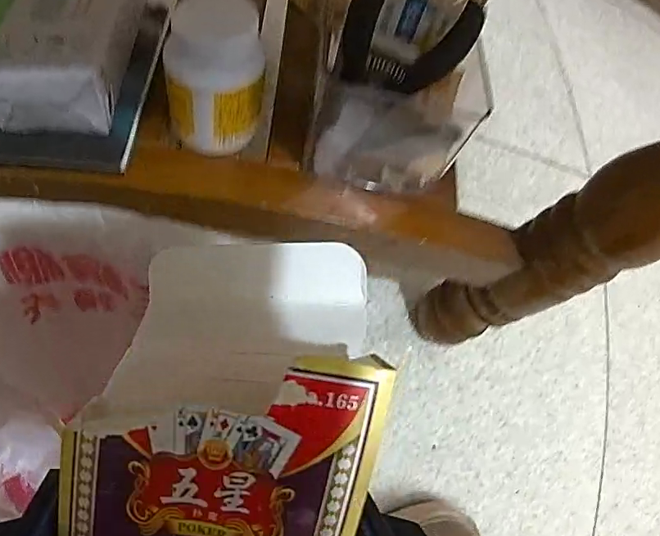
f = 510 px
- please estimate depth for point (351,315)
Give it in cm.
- 12 centimetres
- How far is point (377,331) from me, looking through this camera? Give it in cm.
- 45 centimetres
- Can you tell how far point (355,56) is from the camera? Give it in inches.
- 9 inches
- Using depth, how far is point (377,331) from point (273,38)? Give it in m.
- 0.26 metres
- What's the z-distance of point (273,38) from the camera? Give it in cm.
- 32 centimetres
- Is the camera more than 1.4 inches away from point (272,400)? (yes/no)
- yes
